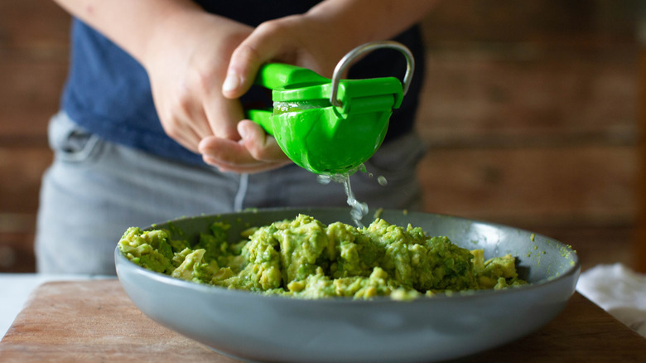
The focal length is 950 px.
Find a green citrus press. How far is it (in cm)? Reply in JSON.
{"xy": [330, 112], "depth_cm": 61.1}
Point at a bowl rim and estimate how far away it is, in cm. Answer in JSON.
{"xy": [349, 300], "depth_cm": 53.0}
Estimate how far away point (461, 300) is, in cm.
53.6
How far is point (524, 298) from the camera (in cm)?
55.6
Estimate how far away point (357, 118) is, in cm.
61.4
